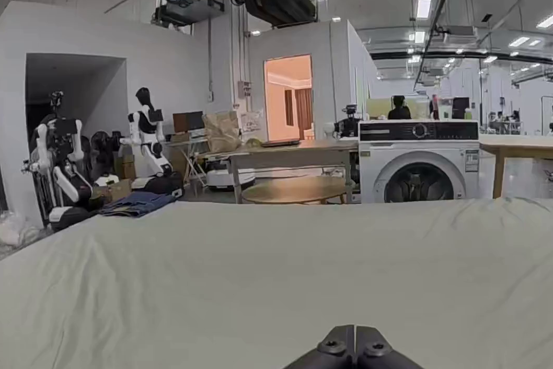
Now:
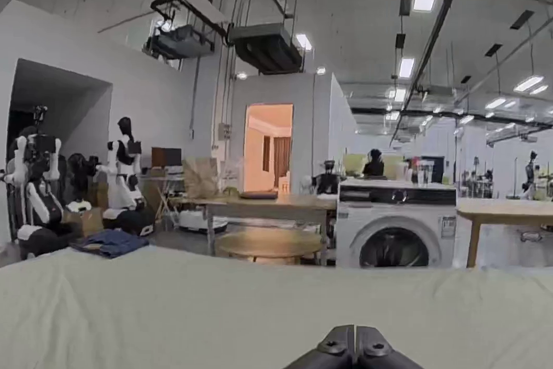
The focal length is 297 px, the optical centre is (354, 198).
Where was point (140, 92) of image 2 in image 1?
[154, 63]
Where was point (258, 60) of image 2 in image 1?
[270, 14]
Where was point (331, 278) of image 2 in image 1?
[353, 212]
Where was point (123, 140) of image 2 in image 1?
[143, 110]
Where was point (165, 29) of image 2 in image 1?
out of view
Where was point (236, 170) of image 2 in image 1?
[257, 121]
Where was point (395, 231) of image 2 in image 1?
[419, 168]
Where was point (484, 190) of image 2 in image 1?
[511, 131]
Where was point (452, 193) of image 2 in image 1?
[474, 126]
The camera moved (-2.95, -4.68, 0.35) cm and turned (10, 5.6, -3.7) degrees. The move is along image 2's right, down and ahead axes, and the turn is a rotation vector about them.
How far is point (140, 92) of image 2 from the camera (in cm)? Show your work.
Same point in image 1: (154, 63)
Lens distortion: too large to triangulate
Estimated depth ~ 434.2 cm
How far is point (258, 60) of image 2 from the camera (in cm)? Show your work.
Same point in image 1: (270, 14)
Lens distortion: too large to triangulate
Estimated depth ~ 545.5 cm
